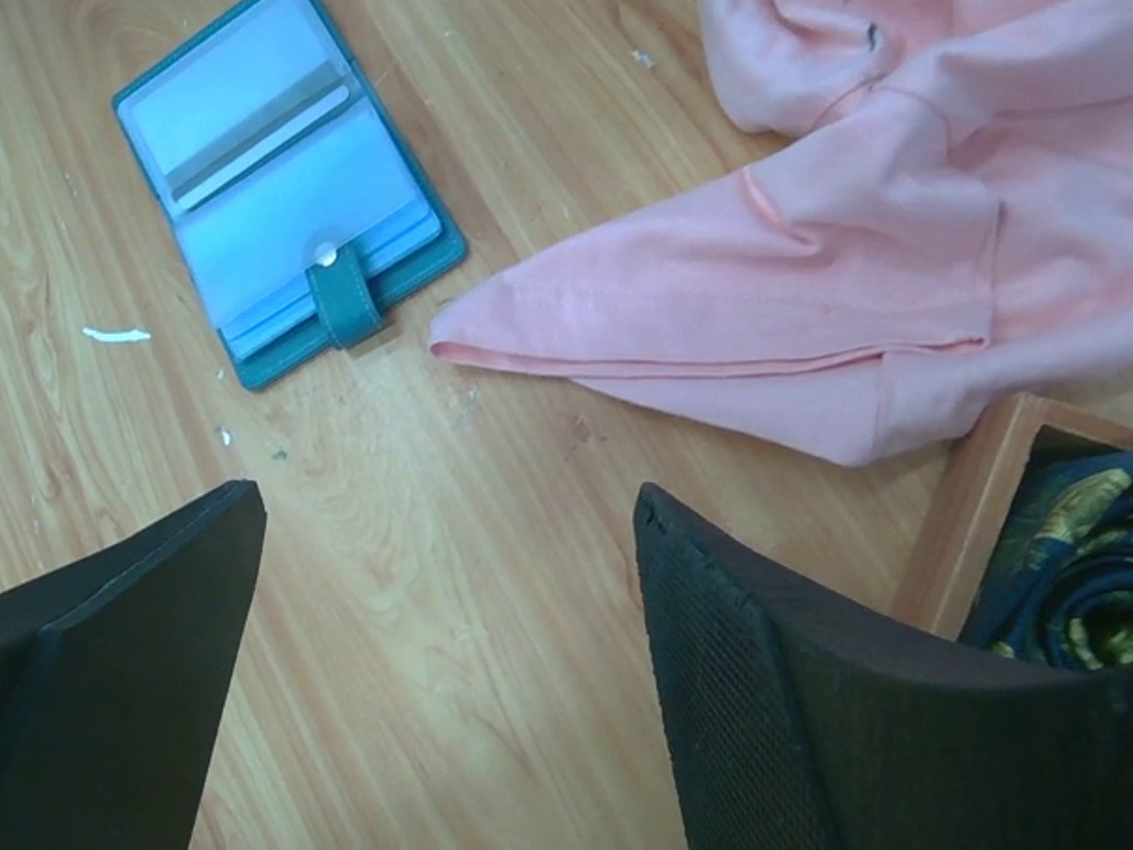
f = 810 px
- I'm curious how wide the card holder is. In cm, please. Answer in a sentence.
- Width-wise, the card holder comes in at 10cm.
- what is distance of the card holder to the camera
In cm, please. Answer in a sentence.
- In camera coordinates, the card holder has a depth of 31cm.
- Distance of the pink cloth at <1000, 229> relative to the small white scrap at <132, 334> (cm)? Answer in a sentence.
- The actual distance between the small white scrap at <132, 334> and the pink cloth at <1000, 229> is close to 32cm.
